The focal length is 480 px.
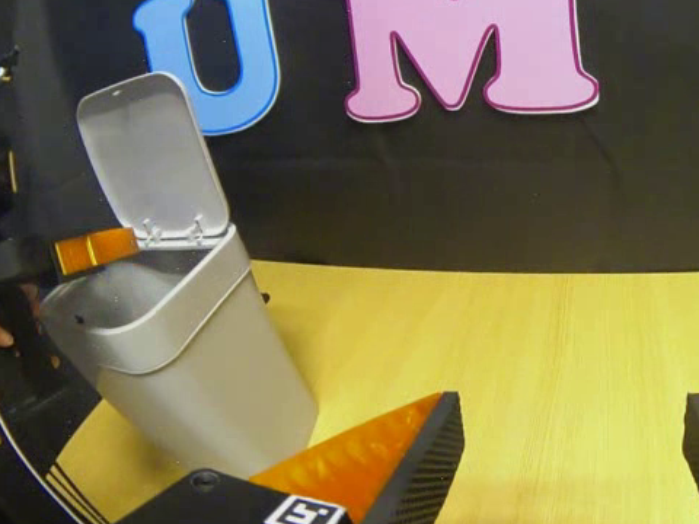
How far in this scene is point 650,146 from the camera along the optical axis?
20.18 inches

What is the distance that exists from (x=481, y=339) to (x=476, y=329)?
0.03 m

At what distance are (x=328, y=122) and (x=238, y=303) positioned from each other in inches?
14.39

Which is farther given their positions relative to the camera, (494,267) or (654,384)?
(494,267)

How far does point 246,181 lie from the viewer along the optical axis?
840 millimetres

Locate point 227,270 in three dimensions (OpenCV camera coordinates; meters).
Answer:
(-0.128, 0.011, 0.471)

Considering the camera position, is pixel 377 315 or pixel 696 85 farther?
pixel 377 315

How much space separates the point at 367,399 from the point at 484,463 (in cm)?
18.8

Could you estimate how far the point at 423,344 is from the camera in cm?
66.8

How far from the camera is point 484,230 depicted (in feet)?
2.37

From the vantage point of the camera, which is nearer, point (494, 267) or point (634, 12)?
point (634, 12)

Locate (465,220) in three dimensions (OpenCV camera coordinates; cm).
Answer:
(18.4, -7.5, 72.4)

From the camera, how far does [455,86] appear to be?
0.58 meters

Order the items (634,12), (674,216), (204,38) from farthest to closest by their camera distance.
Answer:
(204,38) > (674,216) > (634,12)

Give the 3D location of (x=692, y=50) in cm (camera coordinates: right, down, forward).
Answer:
(39.9, -30.7, 40.3)

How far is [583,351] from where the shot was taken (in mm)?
558

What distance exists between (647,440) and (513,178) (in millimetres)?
450

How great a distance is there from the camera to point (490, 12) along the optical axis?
0.50 meters

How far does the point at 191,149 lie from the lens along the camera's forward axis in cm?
45.6

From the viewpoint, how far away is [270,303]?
0.86 m

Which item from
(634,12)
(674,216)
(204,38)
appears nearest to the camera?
(634,12)

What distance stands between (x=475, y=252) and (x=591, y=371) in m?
0.31

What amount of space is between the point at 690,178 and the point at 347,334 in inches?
23.10
